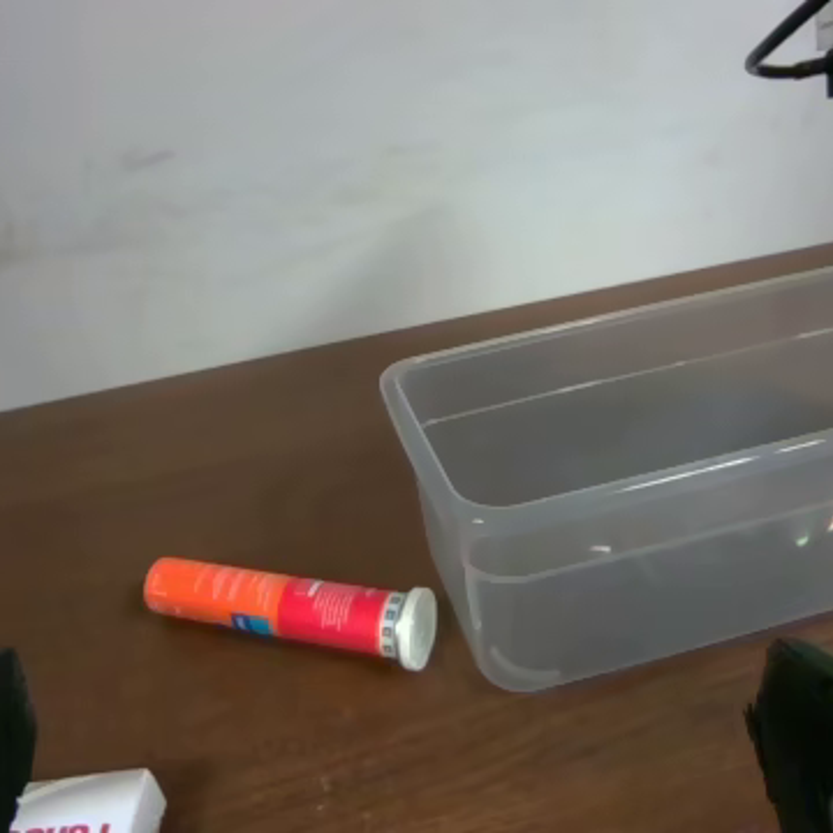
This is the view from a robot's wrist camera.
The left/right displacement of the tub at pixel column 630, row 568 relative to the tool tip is 88 mm right.
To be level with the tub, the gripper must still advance 161 mm.
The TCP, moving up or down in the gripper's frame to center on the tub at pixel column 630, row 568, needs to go 105 mm down.
